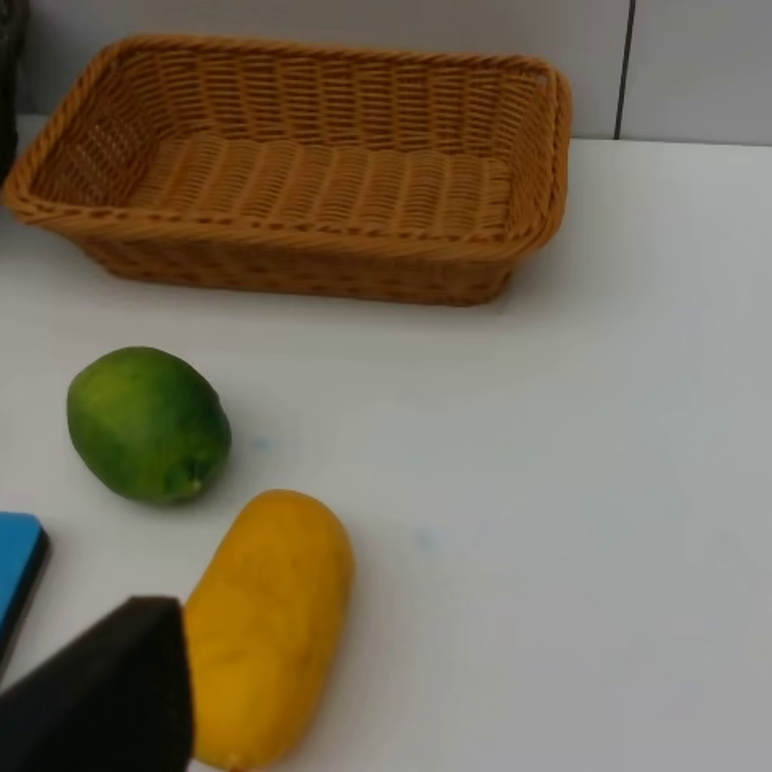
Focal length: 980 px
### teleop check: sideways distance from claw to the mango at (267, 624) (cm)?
left by 8.2 cm

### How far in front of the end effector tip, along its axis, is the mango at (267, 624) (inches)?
7.9 in

